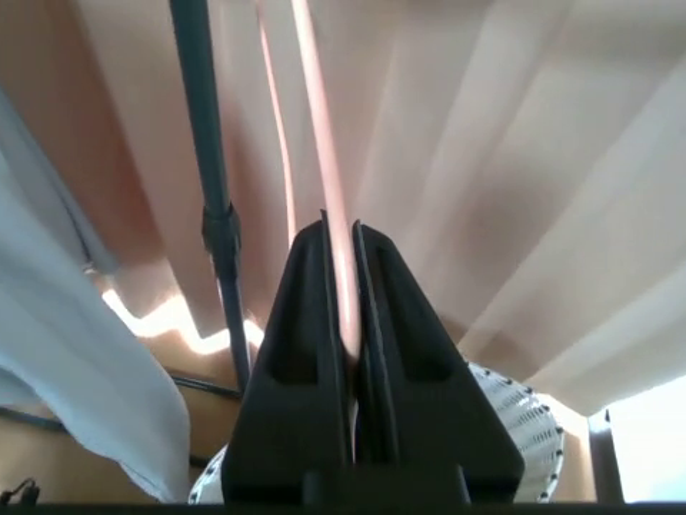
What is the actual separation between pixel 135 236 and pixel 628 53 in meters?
0.74

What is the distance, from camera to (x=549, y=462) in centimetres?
69.6

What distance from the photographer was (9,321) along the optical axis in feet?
0.87

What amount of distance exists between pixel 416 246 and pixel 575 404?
69.1 centimetres

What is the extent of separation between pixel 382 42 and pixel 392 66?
0.097 feet

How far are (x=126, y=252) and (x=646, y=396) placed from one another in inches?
41.57

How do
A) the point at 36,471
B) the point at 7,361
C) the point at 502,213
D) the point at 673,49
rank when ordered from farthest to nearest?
the point at 36,471
the point at 502,213
the point at 673,49
the point at 7,361

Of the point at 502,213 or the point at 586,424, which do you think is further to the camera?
the point at 586,424

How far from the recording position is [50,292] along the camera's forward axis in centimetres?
31.0

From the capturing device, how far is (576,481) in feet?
3.47

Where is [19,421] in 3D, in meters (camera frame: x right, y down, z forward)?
(-0.710, 0.360, 0.965)

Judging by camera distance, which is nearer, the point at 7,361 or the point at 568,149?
the point at 7,361

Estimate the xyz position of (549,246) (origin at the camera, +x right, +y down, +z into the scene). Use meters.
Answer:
(0.304, -0.015, 0.716)

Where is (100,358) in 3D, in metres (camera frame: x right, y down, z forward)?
(-0.213, 0.089, 0.395)

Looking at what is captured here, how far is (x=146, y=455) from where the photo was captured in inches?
20.26

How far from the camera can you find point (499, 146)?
560 millimetres

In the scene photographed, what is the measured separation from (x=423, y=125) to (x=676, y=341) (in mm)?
617

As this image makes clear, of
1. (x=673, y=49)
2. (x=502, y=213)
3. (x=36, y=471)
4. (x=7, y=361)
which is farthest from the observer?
(x=36, y=471)

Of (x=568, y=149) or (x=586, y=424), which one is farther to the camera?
(x=586, y=424)

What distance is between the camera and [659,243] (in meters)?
0.67

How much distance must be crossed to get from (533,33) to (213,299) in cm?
75.2

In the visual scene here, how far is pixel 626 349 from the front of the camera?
88.8 cm

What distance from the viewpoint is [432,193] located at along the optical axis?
63.8 centimetres
